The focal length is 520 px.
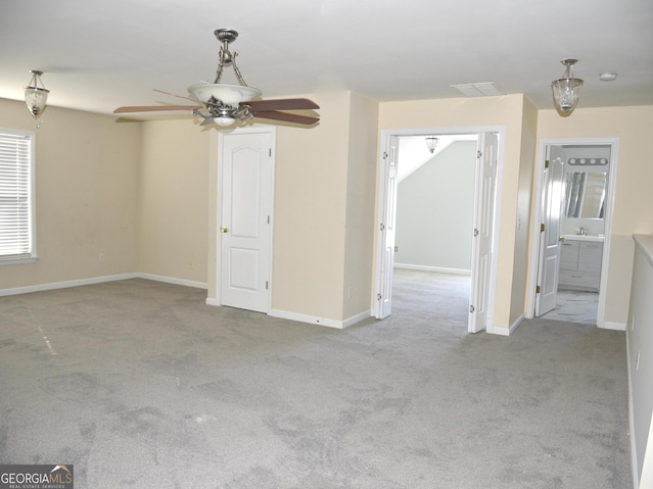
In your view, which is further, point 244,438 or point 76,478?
point 244,438

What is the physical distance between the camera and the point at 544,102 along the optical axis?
519cm

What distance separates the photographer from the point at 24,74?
15.2 feet

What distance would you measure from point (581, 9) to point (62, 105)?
5.96 metres

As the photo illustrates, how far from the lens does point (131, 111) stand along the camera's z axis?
320 centimetres

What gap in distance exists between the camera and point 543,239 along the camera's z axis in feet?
19.4

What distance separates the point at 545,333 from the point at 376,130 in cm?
274

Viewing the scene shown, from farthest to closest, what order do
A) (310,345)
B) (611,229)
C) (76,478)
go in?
(611,229)
(310,345)
(76,478)

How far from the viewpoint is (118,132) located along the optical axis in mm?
7398

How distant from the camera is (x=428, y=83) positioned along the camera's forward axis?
14.7 ft

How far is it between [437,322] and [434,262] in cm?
409

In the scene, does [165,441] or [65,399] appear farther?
[65,399]

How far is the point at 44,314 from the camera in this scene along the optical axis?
17.7 ft

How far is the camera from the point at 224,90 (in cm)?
263

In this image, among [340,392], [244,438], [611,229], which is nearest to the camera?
[244,438]

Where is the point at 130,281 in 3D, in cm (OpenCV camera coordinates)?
(-285, 54, 752)

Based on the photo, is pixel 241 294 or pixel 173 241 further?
pixel 173 241

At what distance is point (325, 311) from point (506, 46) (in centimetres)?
301

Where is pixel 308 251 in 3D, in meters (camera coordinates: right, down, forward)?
(-0.19, 0.07, 5.36)

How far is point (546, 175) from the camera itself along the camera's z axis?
581 cm

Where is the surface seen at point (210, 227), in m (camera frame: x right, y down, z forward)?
(-1.37, -0.20, 6.07)

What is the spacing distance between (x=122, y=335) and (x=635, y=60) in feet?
15.3

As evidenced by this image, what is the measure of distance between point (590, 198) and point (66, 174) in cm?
769
